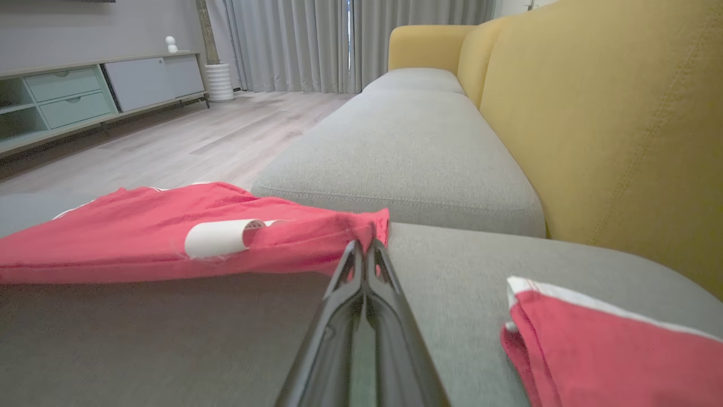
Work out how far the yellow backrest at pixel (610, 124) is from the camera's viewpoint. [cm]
36.4 centimeters

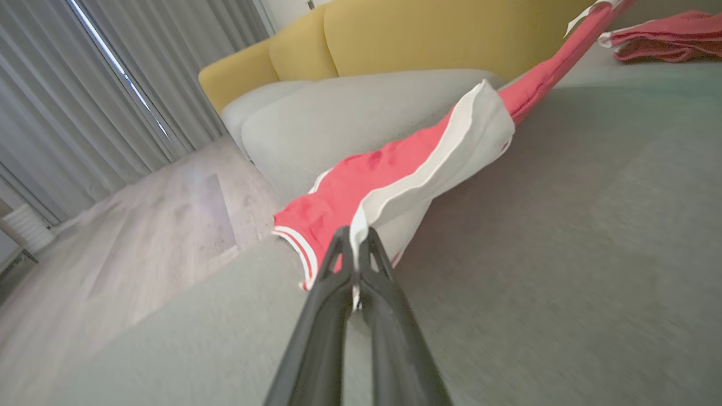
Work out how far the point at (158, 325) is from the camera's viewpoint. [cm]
30.2 centimeters

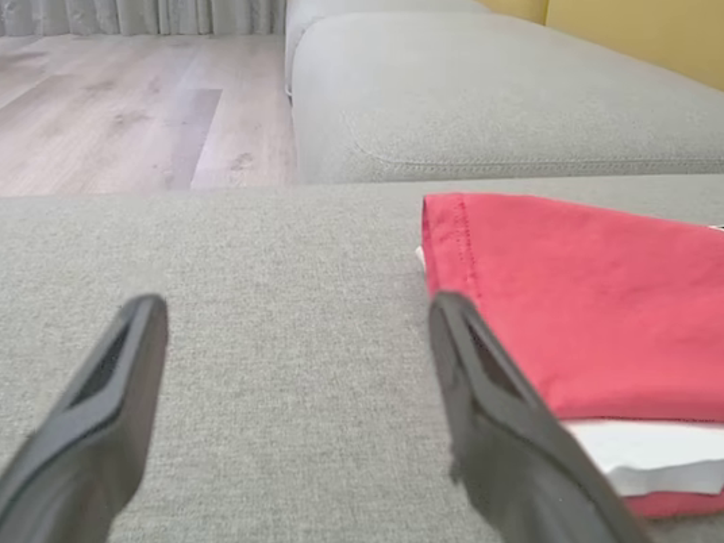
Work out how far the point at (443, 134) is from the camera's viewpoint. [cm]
69.7 centimeters

